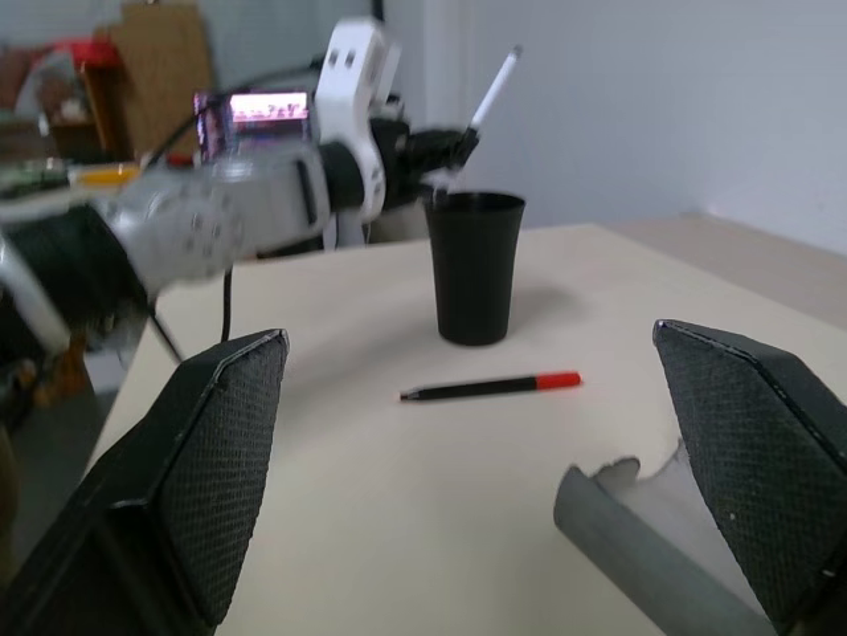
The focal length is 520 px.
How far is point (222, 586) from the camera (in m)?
0.07
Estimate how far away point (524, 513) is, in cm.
26.7
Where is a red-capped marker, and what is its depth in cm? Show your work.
Position in the image: (551, 380)
Edge pixels: (400, 396), (580, 378)
Size in pixels = √((580 − 400)² + (396 − 378)²) = 181 px
Real size ≈ 12.9 cm
Depth = focal length × real size / size in pixels = 520 × 12.9 / 181 = 37.1 cm
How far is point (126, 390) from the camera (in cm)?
38.7
